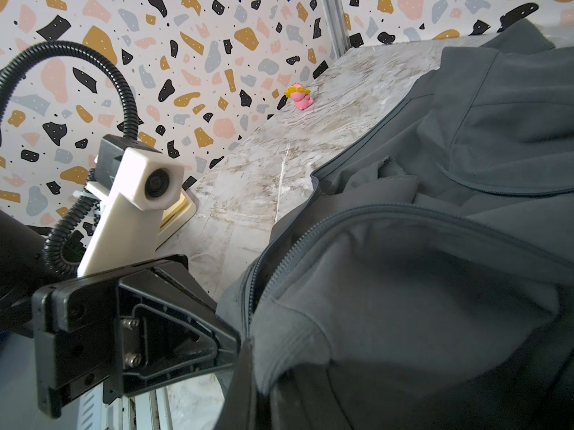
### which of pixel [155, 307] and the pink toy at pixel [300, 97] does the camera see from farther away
The pink toy at pixel [300, 97], I'd say.

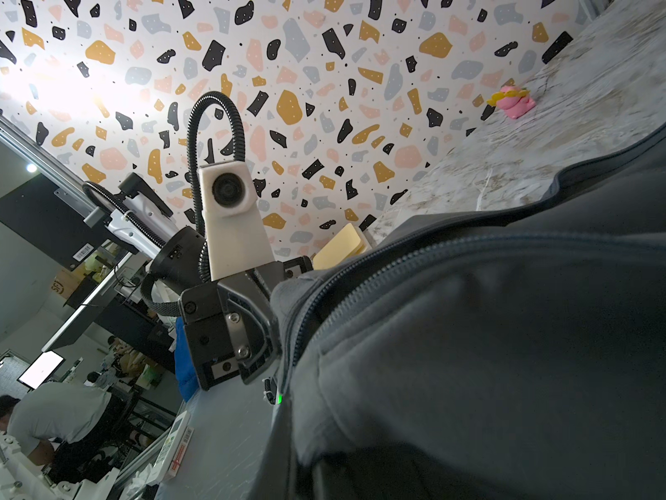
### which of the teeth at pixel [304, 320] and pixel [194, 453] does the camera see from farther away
Pixel [194, 453], I'd say.

